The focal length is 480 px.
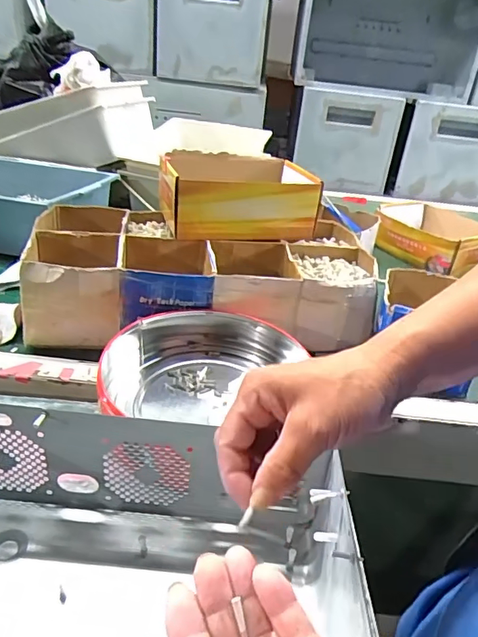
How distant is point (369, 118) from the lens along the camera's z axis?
1509 millimetres

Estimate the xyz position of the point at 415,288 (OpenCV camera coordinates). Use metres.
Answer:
(0.272, -0.046, 0.744)

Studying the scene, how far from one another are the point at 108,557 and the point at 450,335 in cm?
32.5

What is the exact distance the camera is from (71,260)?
28.82 inches

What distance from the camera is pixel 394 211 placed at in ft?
3.74

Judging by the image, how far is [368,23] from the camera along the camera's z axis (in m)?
1.66

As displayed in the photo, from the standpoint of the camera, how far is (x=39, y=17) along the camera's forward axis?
43.81 inches

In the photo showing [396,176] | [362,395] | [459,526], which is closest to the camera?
[362,395]

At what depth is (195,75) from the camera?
1488 mm

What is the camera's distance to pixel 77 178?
1.10m

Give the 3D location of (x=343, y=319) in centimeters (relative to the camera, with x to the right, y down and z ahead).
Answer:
(14.9, 0.1, 69.2)

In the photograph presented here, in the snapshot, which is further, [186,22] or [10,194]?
[186,22]

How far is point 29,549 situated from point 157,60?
142.9cm

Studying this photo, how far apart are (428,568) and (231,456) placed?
1290 millimetres

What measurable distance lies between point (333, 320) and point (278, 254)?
14.8 cm

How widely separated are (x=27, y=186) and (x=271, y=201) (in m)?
0.67

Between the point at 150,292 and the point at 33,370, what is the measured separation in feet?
0.57

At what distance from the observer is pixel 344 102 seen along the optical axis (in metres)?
1.48

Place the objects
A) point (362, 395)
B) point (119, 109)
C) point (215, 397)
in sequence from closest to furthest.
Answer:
point (362, 395) → point (215, 397) → point (119, 109)

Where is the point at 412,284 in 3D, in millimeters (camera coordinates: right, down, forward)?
(264, -53, 740)

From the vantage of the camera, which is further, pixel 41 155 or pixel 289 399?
pixel 41 155

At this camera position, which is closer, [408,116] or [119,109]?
[119,109]

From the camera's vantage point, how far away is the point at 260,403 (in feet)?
0.87
